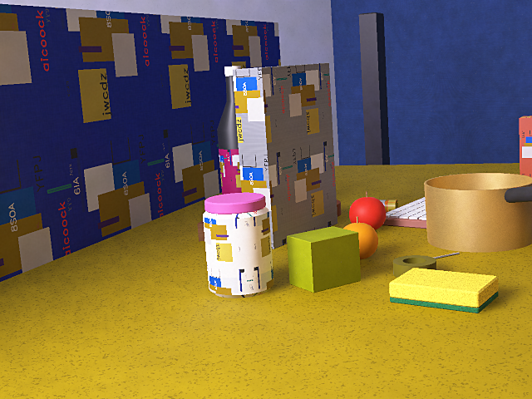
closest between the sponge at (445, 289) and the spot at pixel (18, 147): The sponge at (445, 289)
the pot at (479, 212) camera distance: 114 centimeters
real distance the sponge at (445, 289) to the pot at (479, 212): 27 centimeters
